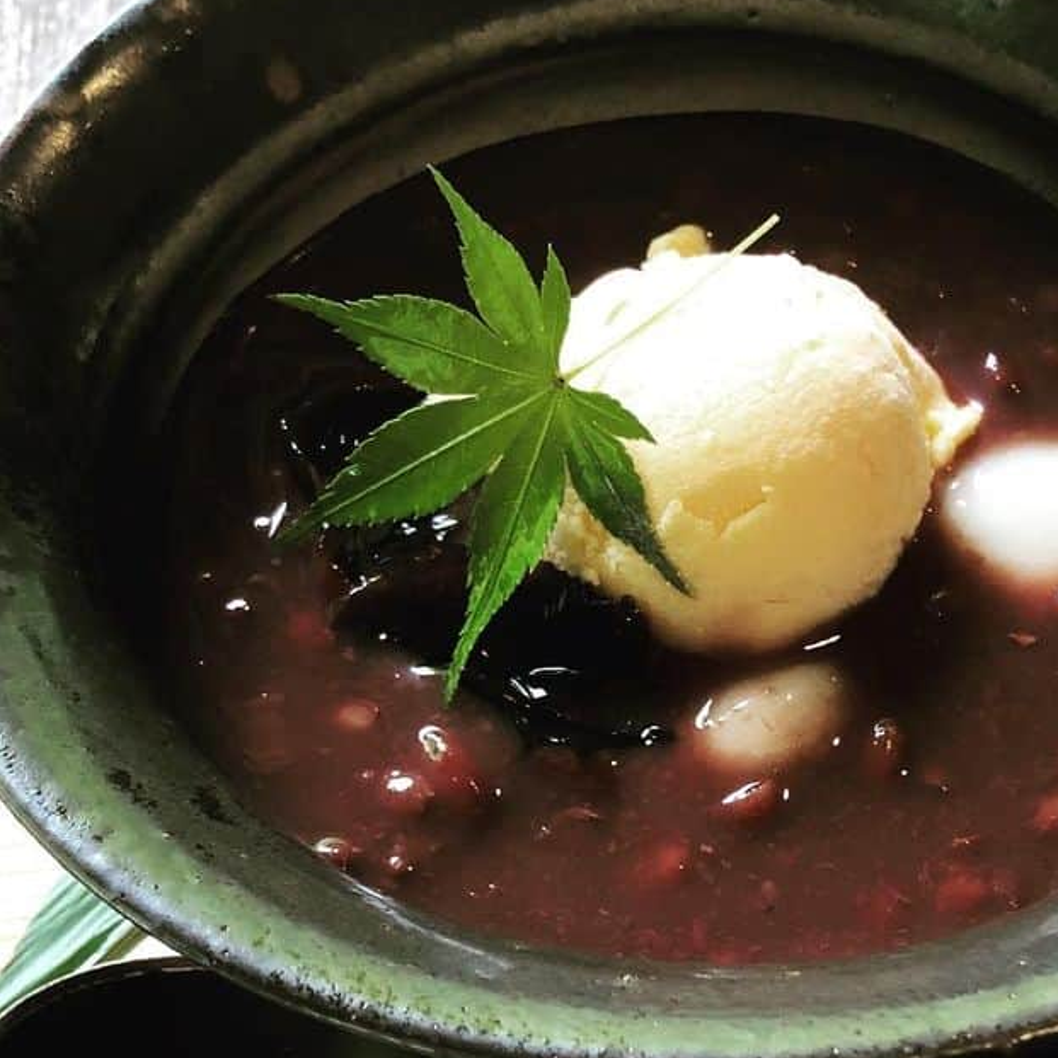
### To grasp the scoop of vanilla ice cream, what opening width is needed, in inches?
2.0 in

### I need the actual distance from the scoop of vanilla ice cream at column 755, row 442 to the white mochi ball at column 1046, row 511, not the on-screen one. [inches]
1.5 in

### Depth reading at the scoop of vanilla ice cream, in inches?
12.9 in

